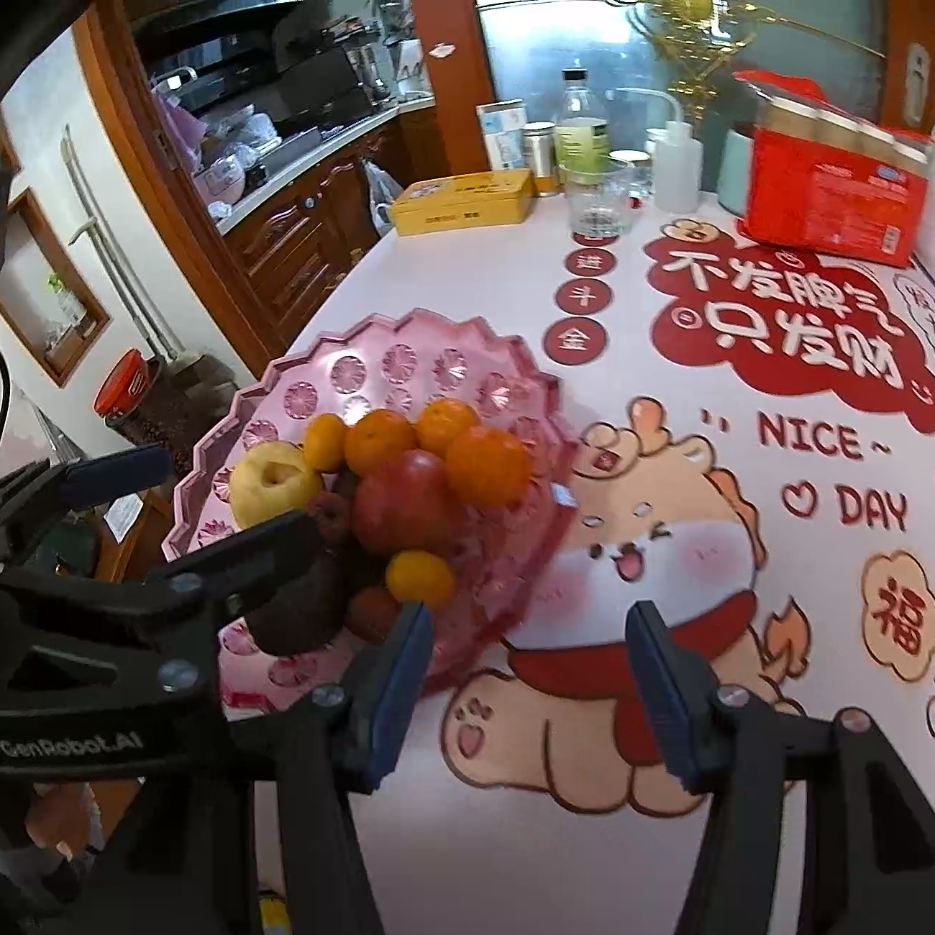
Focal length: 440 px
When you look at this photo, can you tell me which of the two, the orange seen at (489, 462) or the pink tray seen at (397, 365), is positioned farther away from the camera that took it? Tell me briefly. Probably the pink tray.
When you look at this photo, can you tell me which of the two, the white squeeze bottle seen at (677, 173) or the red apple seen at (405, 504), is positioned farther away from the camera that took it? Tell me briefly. Probably the white squeeze bottle.
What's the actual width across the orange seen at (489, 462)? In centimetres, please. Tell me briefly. Probably around 4.1 cm.
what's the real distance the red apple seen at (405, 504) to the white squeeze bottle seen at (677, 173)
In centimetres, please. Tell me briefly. approx 52.8 cm
